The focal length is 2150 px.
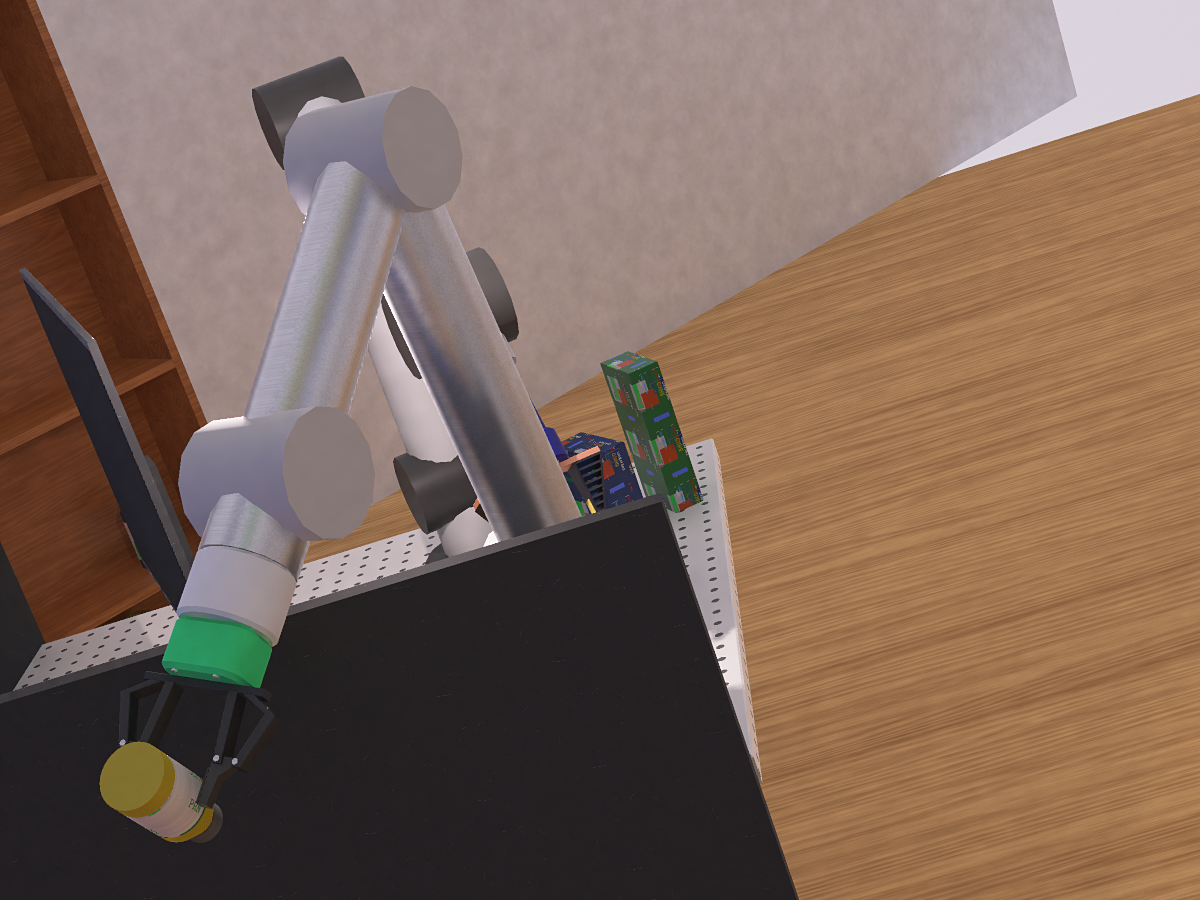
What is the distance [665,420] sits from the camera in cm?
239.8

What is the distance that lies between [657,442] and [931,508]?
182.9 cm

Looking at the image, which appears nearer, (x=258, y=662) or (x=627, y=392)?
(x=258, y=662)

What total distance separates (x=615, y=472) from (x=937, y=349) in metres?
3.007

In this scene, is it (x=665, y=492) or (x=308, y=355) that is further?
(x=665, y=492)

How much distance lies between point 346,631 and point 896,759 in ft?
5.867

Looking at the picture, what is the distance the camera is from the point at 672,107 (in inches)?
232.03

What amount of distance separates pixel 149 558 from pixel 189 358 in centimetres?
264.7

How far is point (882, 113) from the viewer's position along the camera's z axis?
6418 mm

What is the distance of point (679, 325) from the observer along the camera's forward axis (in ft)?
19.482

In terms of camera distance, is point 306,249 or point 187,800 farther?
point 306,249

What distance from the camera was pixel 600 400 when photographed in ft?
18.127

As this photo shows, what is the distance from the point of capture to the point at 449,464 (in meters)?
2.374

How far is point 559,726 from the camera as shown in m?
1.639

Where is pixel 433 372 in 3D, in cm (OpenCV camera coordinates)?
(-13.6, -6.3, 175.7)

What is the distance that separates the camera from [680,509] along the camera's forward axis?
2424 millimetres

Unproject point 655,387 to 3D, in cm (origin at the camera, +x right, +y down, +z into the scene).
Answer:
(6.2, -6.9, 238.6)

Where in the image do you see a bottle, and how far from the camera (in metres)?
(158, 794), 1.427 metres
